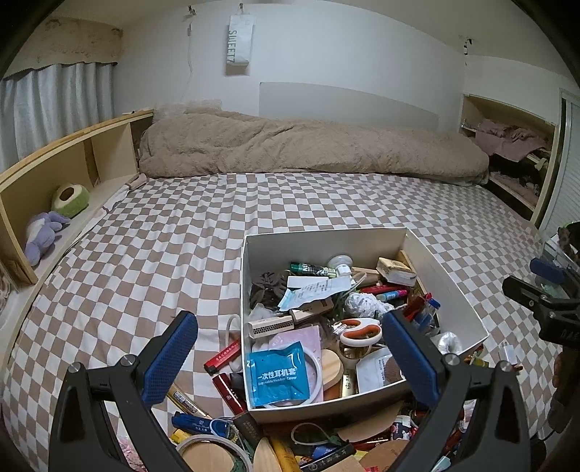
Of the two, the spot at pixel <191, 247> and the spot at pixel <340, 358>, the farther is the spot at pixel <191, 247>.
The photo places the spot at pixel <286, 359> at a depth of 21.6 centimetres.
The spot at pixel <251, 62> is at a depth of 82.7 centimetres.
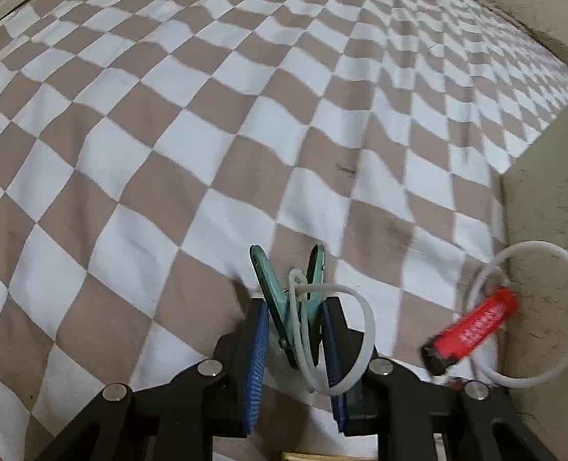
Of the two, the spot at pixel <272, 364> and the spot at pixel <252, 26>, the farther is the spot at pixel <252, 26>.
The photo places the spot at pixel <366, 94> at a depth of 21.8 centimetres.
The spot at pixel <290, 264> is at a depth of 15.1 centimetres.
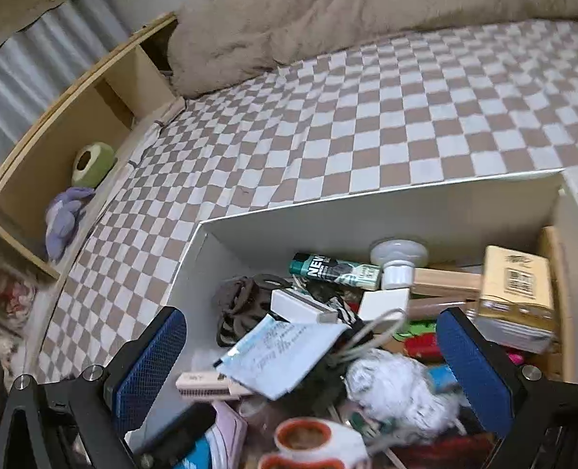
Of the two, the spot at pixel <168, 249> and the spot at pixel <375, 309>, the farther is the spot at pixel <168, 249>.
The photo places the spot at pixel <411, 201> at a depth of 18.8 centimetres.
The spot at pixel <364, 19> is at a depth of 56.2 centimetres.
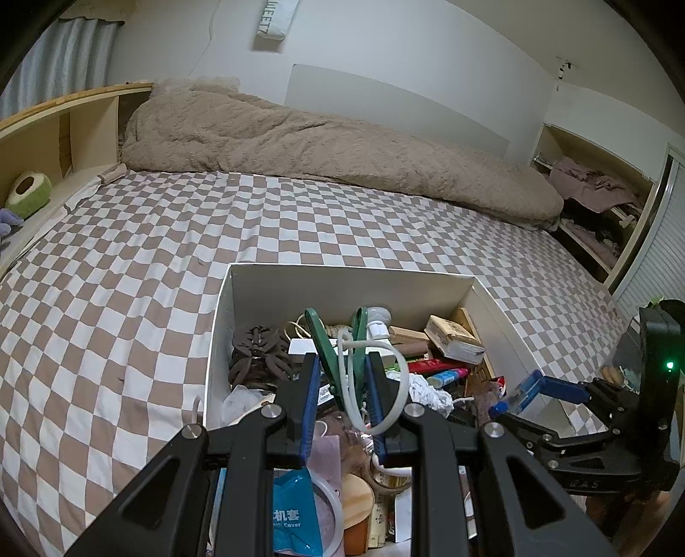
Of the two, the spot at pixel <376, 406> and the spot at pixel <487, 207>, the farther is the spot at pixel <487, 207>.
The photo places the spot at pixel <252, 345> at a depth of 22.3 centimetres.
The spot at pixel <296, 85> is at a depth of 79.5 centimetres.
